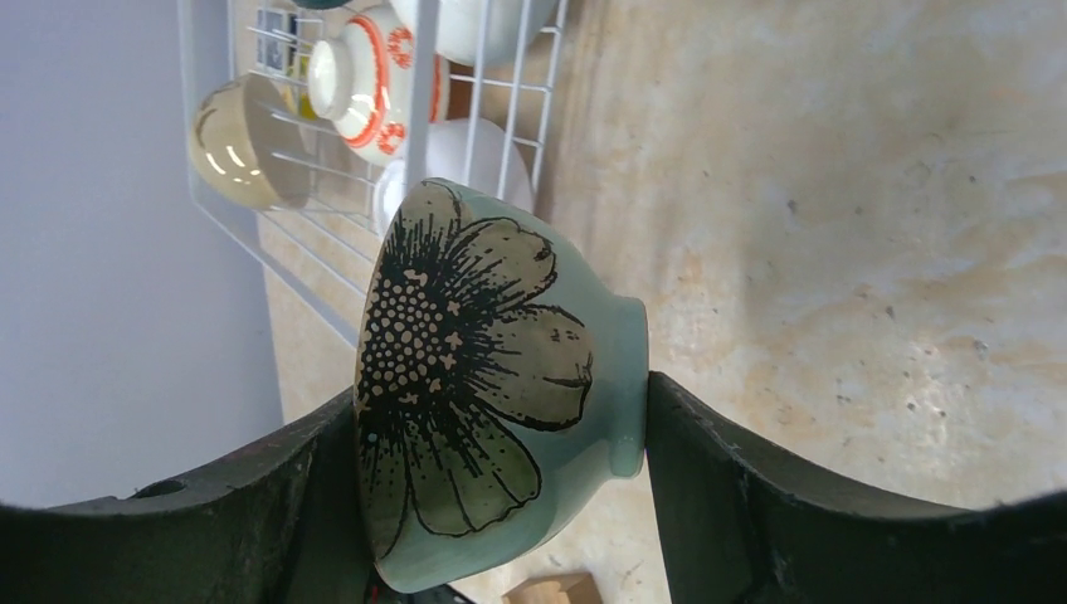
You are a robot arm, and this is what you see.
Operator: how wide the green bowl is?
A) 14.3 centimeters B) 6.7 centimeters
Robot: B
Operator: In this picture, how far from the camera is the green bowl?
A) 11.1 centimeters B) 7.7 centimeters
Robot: A
